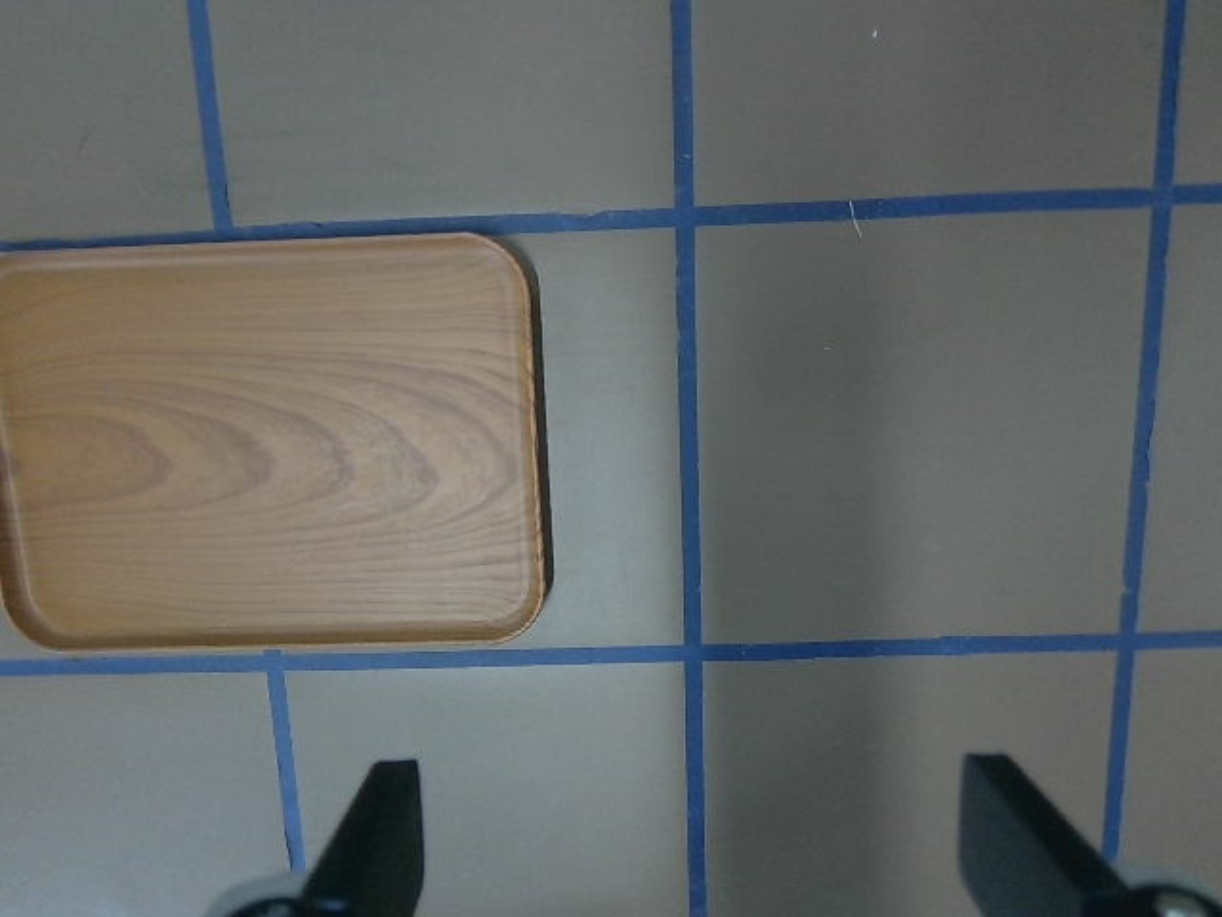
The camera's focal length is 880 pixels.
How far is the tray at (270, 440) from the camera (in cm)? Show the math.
Physical span ~ 22.4 cm
Edges: (268, 242), (276, 642)
Span in pixels = sqrt((276 - 268)**2 + (642 - 242)**2) = 400 px
Depth = focal length * physical span / span in pixels = 880 * 22.4 / 400 = 49.3 cm
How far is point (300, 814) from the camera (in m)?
0.53
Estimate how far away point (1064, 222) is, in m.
0.45
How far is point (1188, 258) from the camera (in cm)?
45.3
